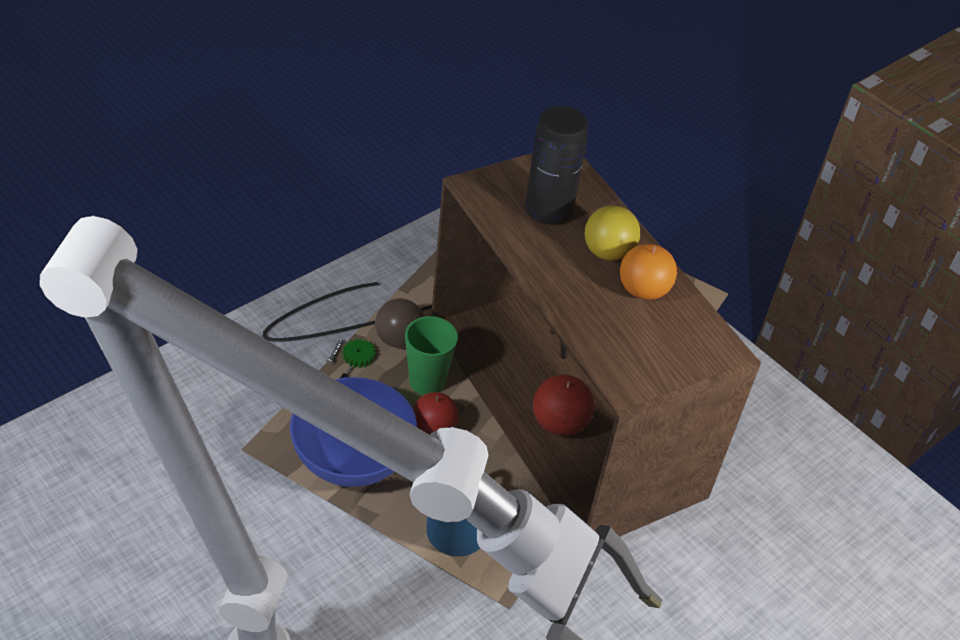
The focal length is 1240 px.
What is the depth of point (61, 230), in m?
3.111
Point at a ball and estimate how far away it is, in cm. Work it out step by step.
Position in the image: (612, 232)
Endpoints: (592, 251), (630, 213)
Apparent size = √((630 − 592)² + (251 − 213)²) = 54 px
True size ≈ 6.4 cm
Depth = focal length × true size ÷ apparent size = 1240 × 6.4 ÷ 54 = 147.0 cm
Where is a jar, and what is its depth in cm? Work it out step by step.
Position in the image: (556, 165)
Endpoints: (544, 223), (567, 107)
Apparent size = √((567 − 544)² + (223 − 107)²) = 118 px
True size ≈ 15.0 cm
Depth = focal length × true size ÷ apparent size = 1240 × 15.0 ÷ 118 = 157.6 cm
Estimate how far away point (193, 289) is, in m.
3.013
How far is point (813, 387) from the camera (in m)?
2.922
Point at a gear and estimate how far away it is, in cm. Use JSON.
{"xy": [359, 353], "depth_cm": 172.3}
